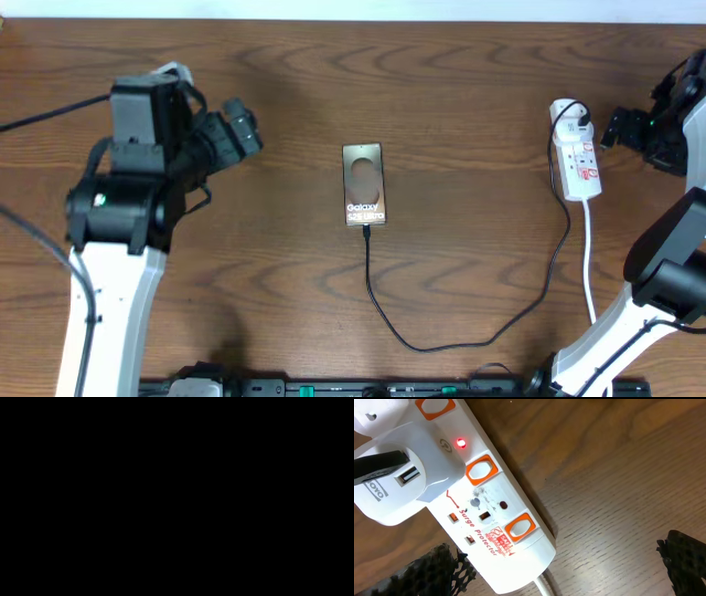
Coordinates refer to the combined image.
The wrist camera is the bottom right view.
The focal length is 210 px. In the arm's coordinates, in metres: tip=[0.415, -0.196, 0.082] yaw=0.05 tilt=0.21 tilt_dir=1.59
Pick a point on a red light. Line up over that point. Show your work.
Red light: at (461, 443)
Going straight down, the gripper lands at: (550, 498)
Gap right in the image: about -0.063 m
Gap up in the image: about 0.047 m
Image right, in the arm's axes = (cos(yaw), sin(yaw)) = (cos(0.05), sin(0.05)) = (0.999, 0.050)
Image up, in the arm's axes = (-sin(yaw), cos(yaw)) = (-0.050, 0.999)
Move = gap right * image right + gap up * image up = -0.063 * (0.999, 0.050) + 0.047 * (-0.050, 0.999) = (-0.065, 0.044) m
Goal = tip + move = (0.415, -0.196) + (-0.065, 0.044) = (0.350, -0.152) m
Length of the move = sqrt((-0.065)^2 + 0.044^2) = 0.078 m
Lined up to begin with (within 0.02 m)? 0.078 >= 0.02, so no
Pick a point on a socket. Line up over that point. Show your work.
Socket: at (485, 502)
Going straight down, the gripper lands at: (550, 498)
Gap right in the image: about -0.049 m
Gap up in the image: about 0.004 m
Image right, in the arm's axes = (cos(yaw), sin(yaw)) = (cos(0.05), sin(0.05)) = (0.999, 0.050)
Image up, in the arm's axes = (-sin(yaw), cos(yaw)) = (-0.050, 0.999)
Move = gap right * image right + gap up * image up = -0.049 * (0.999, 0.050) + 0.004 * (-0.050, 0.999) = (-0.049, 0.002) m
Goal = tip + move = (0.415, -0.196) + (-0.049, 0.002) = (0.366, -0.194) m
Length of the move = sqrt((-0.049)^2 + 0.002^2) = 0.049 m
Lined up to begin with (within 0.02 m)? 0.049 >= 0.02, so no
